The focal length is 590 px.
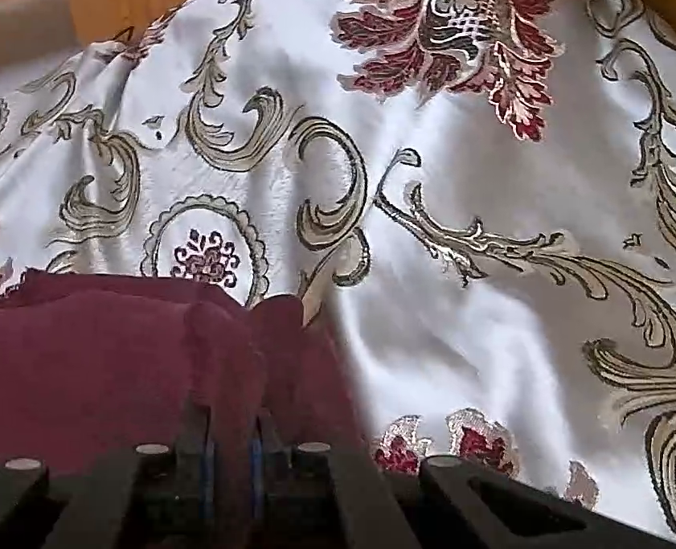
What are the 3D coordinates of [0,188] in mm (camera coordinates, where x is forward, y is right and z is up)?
(316, -200, 53)

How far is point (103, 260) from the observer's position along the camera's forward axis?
0.288 meters

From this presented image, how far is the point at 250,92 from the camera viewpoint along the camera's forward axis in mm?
336

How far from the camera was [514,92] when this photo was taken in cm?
29.9

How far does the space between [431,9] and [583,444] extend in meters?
0.255

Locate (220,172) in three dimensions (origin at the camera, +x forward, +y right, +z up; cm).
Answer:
(31.8, -6.3, 5.6)

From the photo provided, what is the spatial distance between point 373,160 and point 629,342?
0.472ft

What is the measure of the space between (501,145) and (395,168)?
6.0 cm

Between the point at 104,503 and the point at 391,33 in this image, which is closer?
the point at 104,503

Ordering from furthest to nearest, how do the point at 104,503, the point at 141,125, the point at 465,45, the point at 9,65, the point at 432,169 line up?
the point at 9,65, the point at 141,125, the point at 465,45, the point at 432,169, the point at 104,503

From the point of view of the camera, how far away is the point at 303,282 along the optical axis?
10.76 inches

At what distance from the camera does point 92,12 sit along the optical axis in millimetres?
458

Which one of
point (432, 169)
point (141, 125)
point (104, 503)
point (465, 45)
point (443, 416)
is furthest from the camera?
point (141, 125)

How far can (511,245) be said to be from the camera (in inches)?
10.12

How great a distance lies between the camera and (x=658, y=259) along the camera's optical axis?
0.238 metres

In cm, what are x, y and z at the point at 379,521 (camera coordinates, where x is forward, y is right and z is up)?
(7.1, 0.6, -3.1)

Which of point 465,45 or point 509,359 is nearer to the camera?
point 509,359

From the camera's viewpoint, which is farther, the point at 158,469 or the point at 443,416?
the point at 443,416

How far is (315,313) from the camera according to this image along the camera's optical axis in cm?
24.9

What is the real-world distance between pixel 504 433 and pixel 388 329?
6.1 centimetres

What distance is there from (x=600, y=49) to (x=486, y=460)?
0.267 metres

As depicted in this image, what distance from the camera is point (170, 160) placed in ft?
1.058

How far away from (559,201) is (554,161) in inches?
1.05
